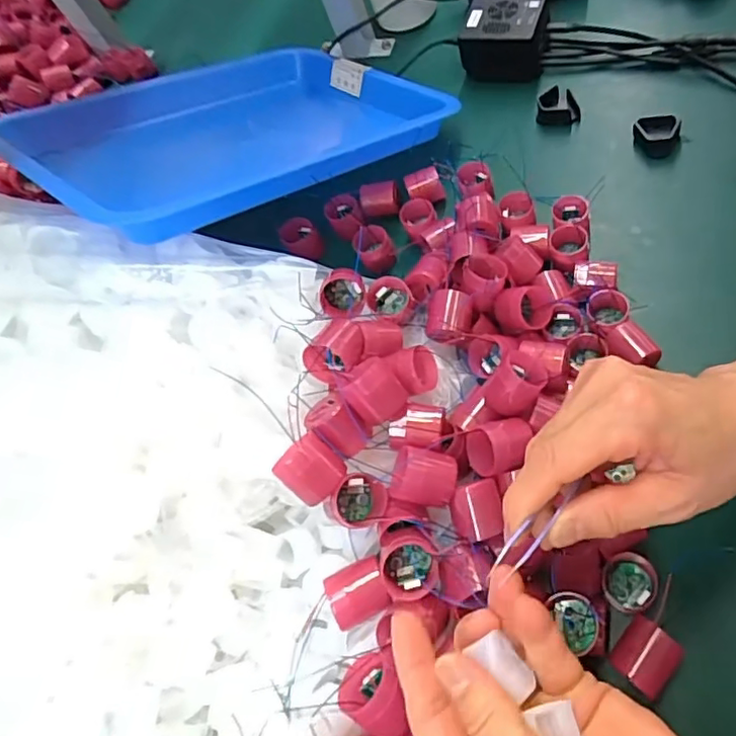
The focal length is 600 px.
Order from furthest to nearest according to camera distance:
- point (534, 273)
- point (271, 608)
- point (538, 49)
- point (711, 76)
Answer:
point (538, 49)
point (711, 76)
point (534, 273)
point (271, 608)

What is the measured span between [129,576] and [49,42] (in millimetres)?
679

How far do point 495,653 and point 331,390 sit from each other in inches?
7.00

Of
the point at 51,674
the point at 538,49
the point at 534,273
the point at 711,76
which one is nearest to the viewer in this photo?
the point at 51,674

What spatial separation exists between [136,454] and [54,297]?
0.120 m

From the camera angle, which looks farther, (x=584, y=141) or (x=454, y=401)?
(x=584, y=141)

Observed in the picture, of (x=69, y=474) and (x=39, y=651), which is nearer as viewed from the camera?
(x=39, y=651)

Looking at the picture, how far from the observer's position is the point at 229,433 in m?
0.386

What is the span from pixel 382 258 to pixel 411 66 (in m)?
0.268

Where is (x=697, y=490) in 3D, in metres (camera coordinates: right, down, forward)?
(0.136, 0.050, 0.228)

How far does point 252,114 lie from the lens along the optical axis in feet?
2.059

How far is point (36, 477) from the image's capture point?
1.259ft

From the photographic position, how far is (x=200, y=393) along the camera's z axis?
0.397m

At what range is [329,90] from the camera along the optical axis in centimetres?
63.9

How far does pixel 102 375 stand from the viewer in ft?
1.320

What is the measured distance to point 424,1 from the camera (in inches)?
24.79

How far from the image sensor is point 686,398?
0.231 metres

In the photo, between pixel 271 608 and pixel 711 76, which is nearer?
pixel 271 608

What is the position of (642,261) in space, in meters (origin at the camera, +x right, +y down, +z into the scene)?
(0.214, -0.083, 0.426)

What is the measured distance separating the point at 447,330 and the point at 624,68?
360 mm

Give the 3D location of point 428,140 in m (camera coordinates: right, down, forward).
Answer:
(0.059, -0.211, 0.533)

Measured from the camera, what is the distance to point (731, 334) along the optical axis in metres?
0.374

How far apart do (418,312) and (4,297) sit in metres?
0.258
